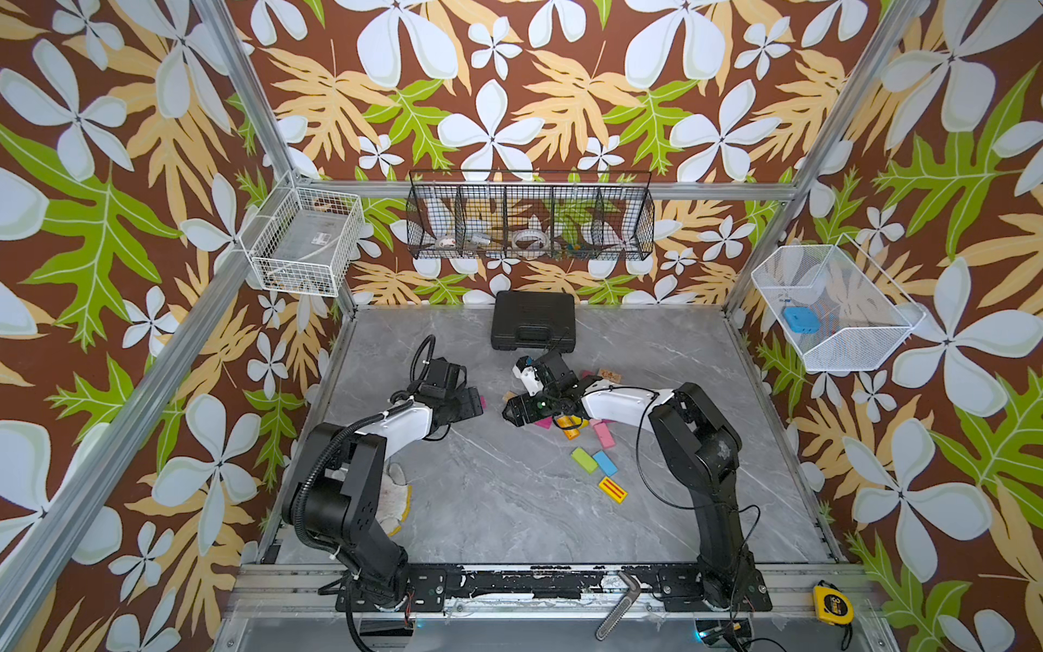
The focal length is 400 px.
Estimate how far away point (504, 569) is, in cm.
78.3
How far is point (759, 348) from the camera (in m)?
1.130
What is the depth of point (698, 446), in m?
0.546
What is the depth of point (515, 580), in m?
0.774
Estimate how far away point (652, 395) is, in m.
0.607
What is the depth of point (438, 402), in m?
0.713
